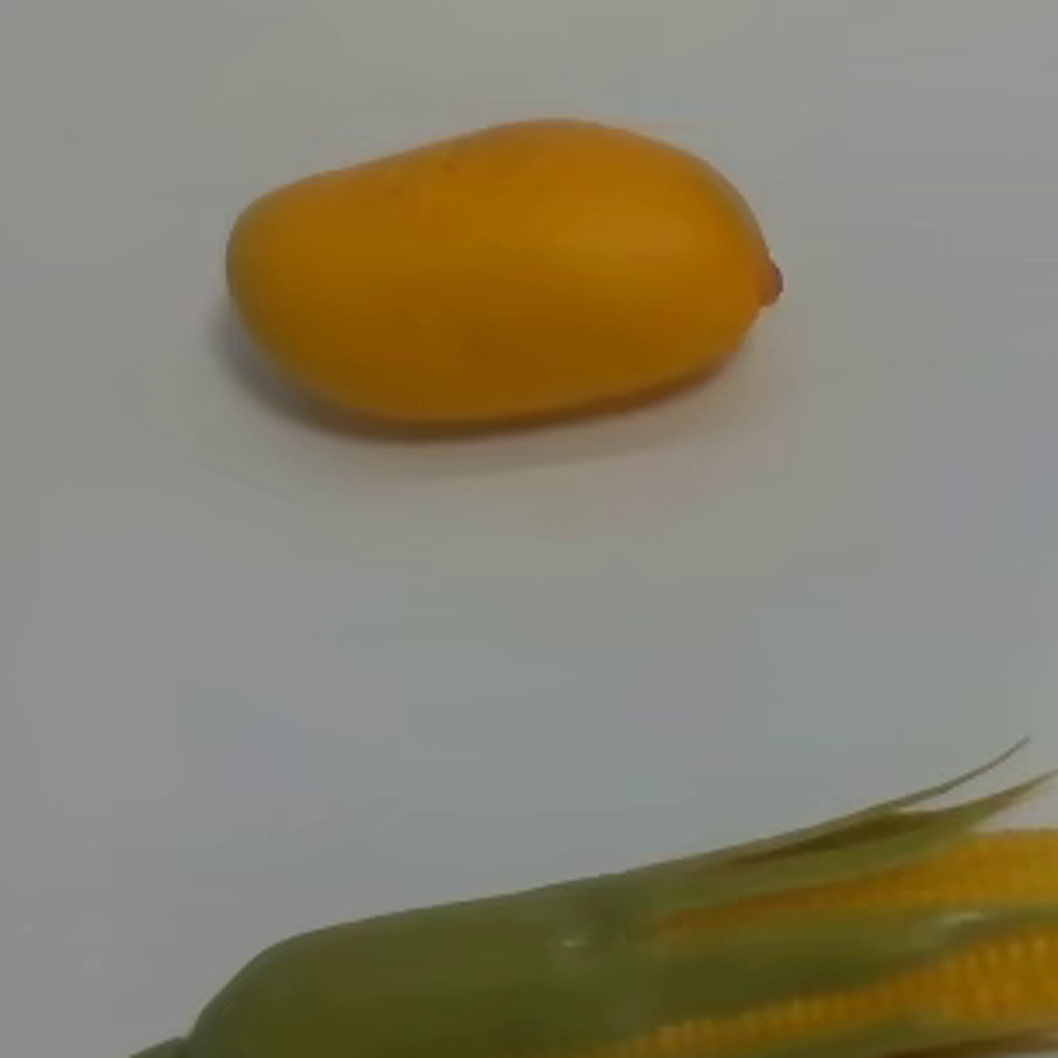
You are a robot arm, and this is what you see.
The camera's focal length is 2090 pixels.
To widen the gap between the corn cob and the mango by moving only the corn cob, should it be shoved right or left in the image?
Right.
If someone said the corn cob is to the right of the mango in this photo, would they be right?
Yes.
